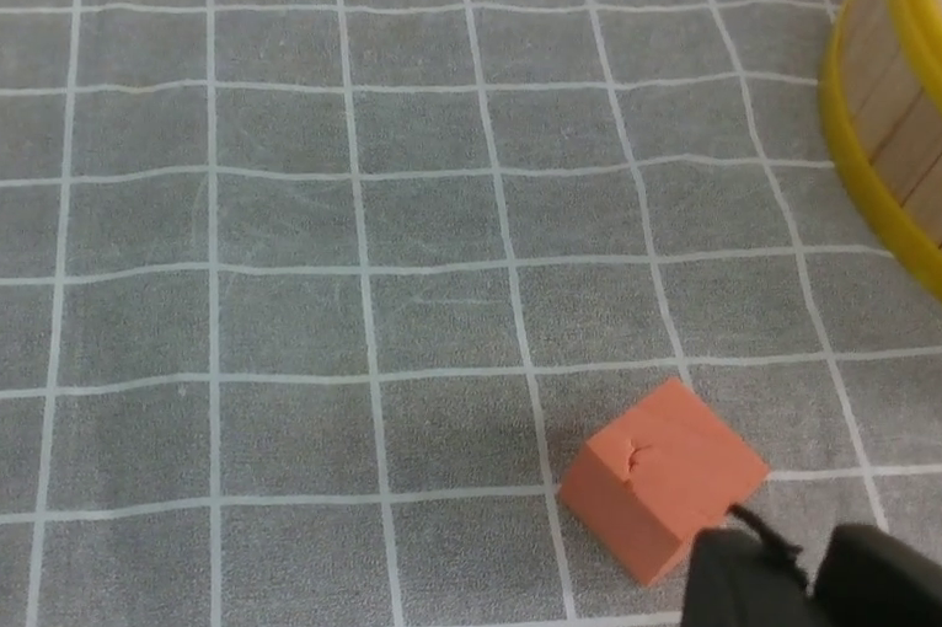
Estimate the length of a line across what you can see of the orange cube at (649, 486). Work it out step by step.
True size ≈ 4.6 cm
Edge pixels: (596, 537), (719, 420)
Size in pixels = √((719 - 596)² + (537 - 420)²) = 170 px
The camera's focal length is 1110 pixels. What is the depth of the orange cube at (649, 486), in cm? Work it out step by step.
Depth = focal length · true size / size in pixels = 1110 · 4.6 / 170 = 30.0 cm
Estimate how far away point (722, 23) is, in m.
0.425
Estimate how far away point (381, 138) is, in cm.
38.1
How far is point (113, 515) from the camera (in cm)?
30.2
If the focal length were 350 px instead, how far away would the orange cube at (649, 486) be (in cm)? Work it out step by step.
Depth = focal length · true size / size in pixels = 350 · 4.6 / 170 = 9.5 cm
